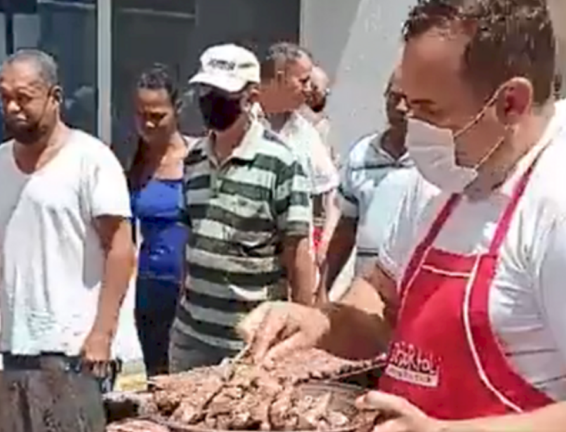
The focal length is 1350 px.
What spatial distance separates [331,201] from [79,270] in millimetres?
1798

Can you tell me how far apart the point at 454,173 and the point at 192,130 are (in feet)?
12.5

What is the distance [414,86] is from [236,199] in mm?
2021

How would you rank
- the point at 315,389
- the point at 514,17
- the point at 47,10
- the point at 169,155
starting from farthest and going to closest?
the point at 47,10 → the point at 169,155 → the point at 315,389 → the point at 514,17

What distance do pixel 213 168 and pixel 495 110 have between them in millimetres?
2163

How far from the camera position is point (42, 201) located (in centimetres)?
379

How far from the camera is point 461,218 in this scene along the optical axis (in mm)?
1968

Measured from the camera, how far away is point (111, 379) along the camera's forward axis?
3.85 meters

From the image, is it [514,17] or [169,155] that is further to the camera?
[169,155]

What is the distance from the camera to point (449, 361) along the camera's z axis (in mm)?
1900

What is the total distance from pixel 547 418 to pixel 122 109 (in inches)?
238

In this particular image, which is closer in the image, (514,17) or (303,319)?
(514,17)

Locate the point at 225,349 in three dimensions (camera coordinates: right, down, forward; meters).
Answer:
(-0.16, 0.38, 3.81)

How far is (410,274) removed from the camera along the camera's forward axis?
2028 millimetres

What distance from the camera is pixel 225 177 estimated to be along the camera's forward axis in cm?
391

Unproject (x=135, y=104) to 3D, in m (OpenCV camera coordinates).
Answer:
(-0.56, -0.42, 5.12)

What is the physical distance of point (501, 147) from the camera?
1.89m

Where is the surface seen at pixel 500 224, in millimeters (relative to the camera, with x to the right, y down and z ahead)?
(303, 12, 1880)

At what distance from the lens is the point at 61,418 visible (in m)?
2.38

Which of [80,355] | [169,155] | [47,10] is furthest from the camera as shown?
[47,10]

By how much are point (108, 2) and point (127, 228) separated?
13.5ft

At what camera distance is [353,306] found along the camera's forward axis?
2276 millimetres
